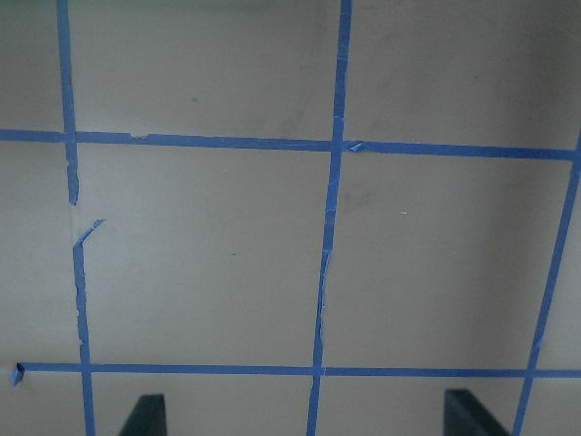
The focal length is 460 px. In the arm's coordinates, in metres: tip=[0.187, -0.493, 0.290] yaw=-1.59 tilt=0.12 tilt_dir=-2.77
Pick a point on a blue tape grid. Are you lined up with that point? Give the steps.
Blue tape grid: at (72, 137)
Where the gripper would land: (268, 234)
Gap right in the picture ≈ -0.176 m
Gap up in the picture ≈ 0.098 m
Picture right, in the arm's axes = (cos(yaw), sin(yaw)) = (cos(-1.59), sin(-1.59)) = (-0.019, -1.000)
Picture up, in the arm's axes = (-sin(yaw), cos(yaw)) = (1.000, -0.019)
Move = gap right · picture right + gap up · picture up = -0.176 · (-0.019, -1.000) + 0.098 · (1.000, -0.019) = (0.101, 0.174) m
Target = tip + move = (0.187, -0.493) + (0.101, 0.174) = (0.288, -0.319) m
Distance to move = √(0.101² + 0.174²) = 0.201 m
Lined up (within 0.02 m)? 0.201 ≥ 0.02, so no
